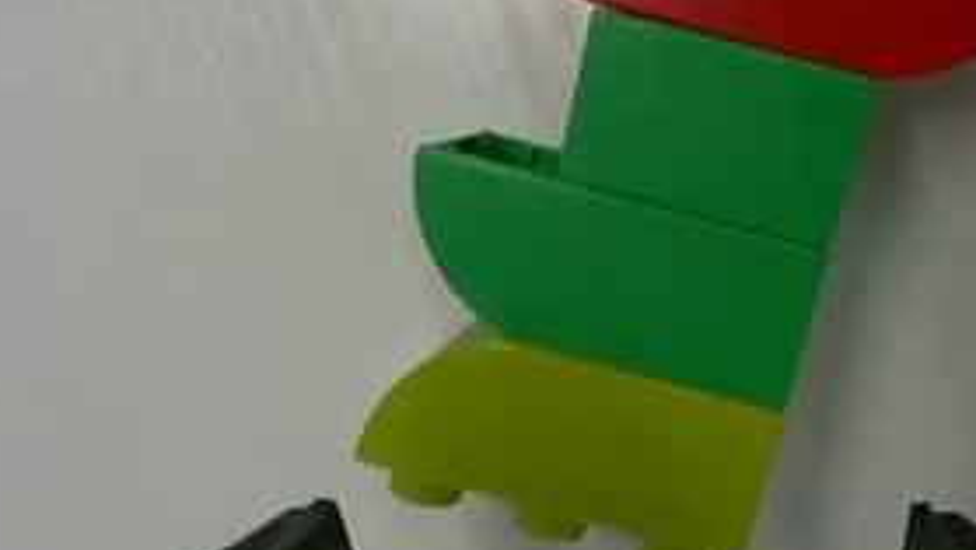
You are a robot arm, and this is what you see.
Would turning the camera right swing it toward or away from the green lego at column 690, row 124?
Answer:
toward
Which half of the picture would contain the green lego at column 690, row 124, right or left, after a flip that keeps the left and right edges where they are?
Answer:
right
